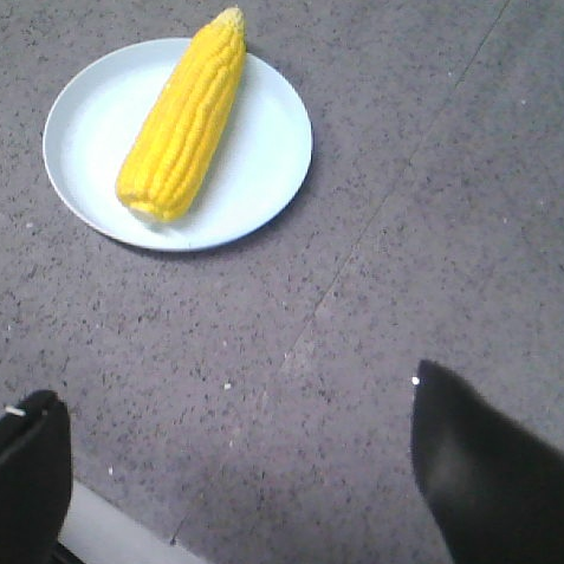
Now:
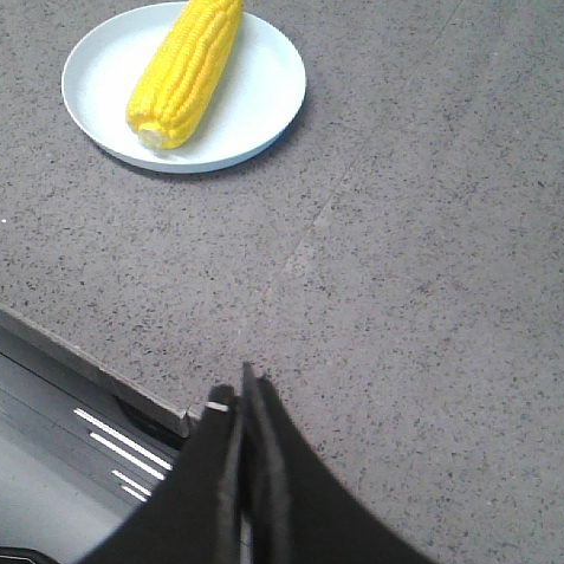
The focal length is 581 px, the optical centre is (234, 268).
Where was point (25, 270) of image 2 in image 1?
[3, 366]
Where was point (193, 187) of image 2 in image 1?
[186, 266]
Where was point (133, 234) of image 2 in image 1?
[120, 324]
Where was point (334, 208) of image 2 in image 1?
[337, 295]
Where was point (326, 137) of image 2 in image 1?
[332, 206]
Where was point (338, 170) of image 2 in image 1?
[344, 248]
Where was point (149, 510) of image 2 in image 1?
on the gripper
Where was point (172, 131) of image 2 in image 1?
[166, 213]
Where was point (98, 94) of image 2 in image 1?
[86, 148]
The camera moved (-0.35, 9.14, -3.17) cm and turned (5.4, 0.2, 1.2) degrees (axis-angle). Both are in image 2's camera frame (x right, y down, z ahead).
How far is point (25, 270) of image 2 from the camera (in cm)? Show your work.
Same point in image 1: (3, 366)
Lens distortion: small
With the camera's turn undone = (3, 366) rotated by (-5.4, -0.2, -1.2) degrees = (-2, 429)
Parallax in y = 429 - 270 = 159 px
Pixels from centre = 429 - 268 = 161 px
Depth = (focal length * move down - pixels from centre * move ahead) / parallax = (581 * 9.14 - 161 * (-3.17)) / 159 = (5310.34 - (-510.37)) / 159 = 5820.71 / 159 = 36.6 cm
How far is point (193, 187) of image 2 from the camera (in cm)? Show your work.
Same point in image 1: (186, 266)
Lens distortion: small
With the camera's turn undone = (186, 266) rotated by (-5.4, -0.2, -1.2) degrees = (184, 322)
Parallax in y = 322 - 187 = 135 px
Pixels from centre = 322 - 268 = 54 px
Depth = (focal length * move down - pixels from centre * move ahead) / parallax = (581 * 9.14 - 54 * (-3.17)) / 135 = (5310.34 - (-171.18)) / 135 = 5481.52 / 135 = 40.6 cm
